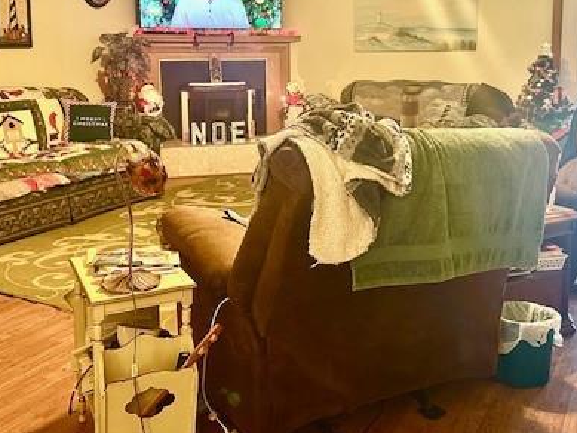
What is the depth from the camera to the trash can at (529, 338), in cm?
253.1
